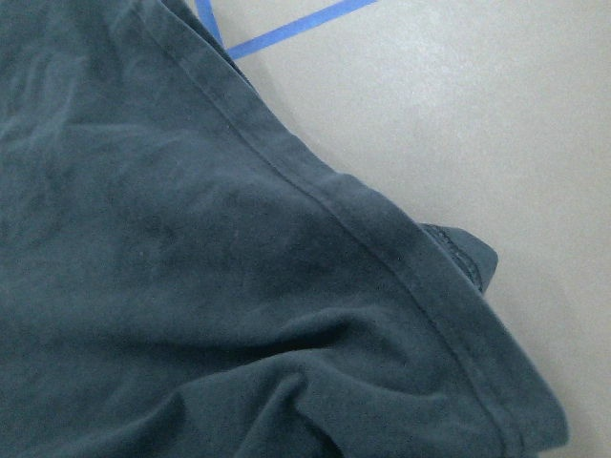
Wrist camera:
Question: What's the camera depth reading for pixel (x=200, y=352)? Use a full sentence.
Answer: In this image, the depth of pixel (x=200, y=352) is roughly 200 mm.

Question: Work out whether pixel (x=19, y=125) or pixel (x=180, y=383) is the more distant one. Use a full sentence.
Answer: Between pixel (x=180, y=383) and pixel (x=19, y=125), the one that lies farther from the camera is pixel (x=19, y=125).

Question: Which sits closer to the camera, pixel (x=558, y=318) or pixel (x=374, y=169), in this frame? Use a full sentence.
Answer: Of pixel (x=558, y=318) and pixel (x=374, y=169), the one in front from the camera's view is pixel (x=558, y=318).

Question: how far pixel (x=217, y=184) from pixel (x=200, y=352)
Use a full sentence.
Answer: A straight line from pixel (x=217, y=184) to pixel (x=200, y=352) would be 79 mm long.

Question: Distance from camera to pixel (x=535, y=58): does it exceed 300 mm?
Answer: no

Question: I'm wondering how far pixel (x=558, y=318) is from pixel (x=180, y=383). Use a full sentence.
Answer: A string stretched from pixel (x=180, y=383) to pixel (x=558, y=318) would measure 169 mm.

